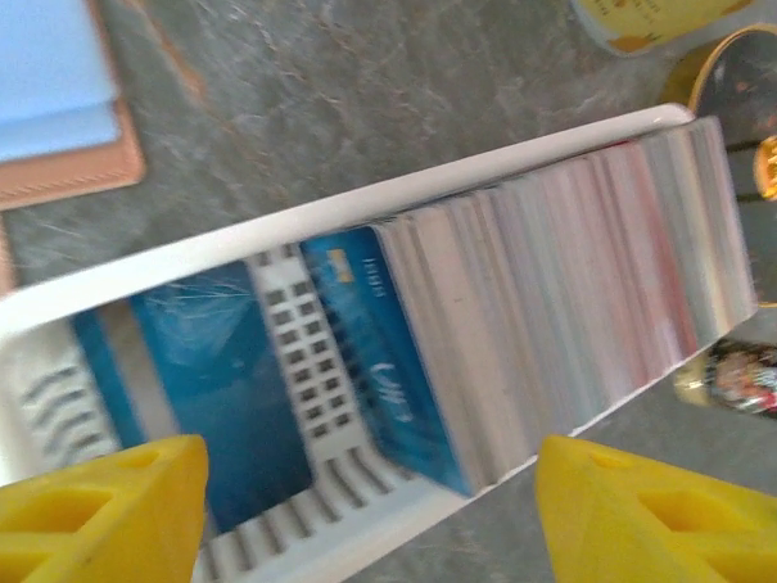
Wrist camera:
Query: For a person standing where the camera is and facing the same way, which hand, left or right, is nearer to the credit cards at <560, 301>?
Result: right
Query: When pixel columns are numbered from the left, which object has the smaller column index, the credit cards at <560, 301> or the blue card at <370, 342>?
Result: the blue card
